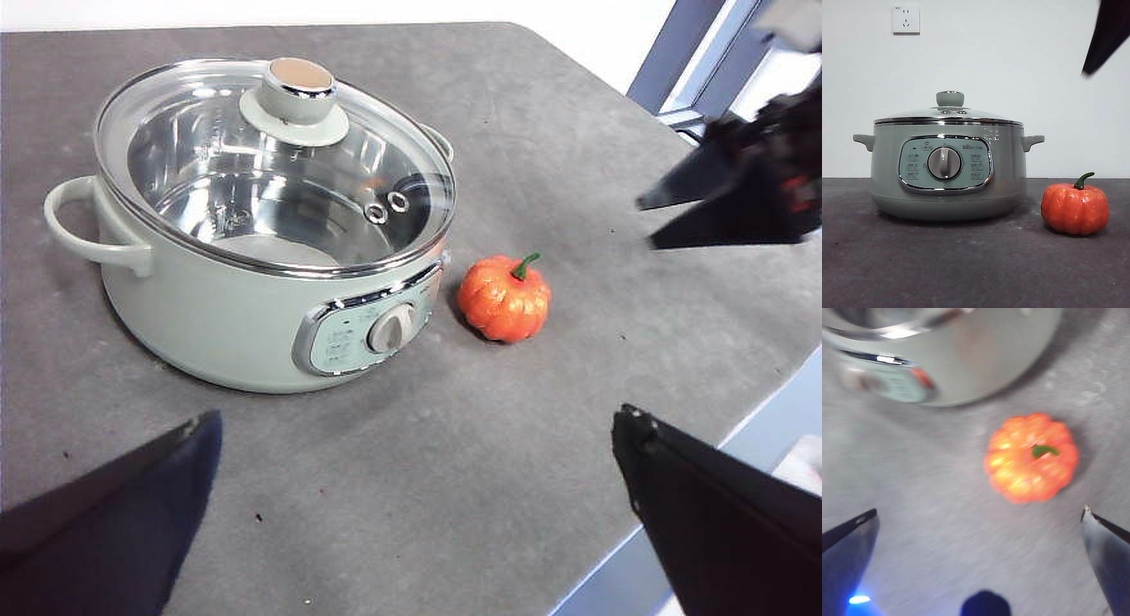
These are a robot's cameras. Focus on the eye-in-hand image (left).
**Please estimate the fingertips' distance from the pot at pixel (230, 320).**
approximately 251mm

